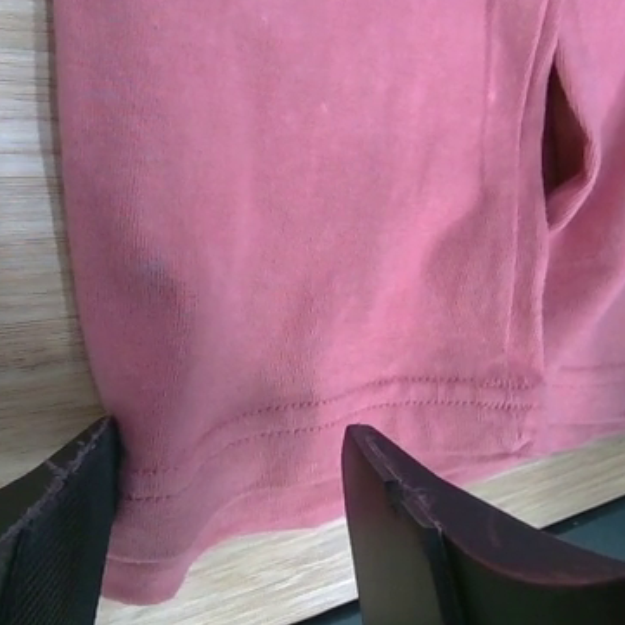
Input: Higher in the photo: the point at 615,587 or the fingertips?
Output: The fingertips.
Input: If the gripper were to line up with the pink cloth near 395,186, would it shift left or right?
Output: Right.
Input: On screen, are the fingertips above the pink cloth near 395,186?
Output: No.
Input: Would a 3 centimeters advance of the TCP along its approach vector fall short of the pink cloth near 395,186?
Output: yes
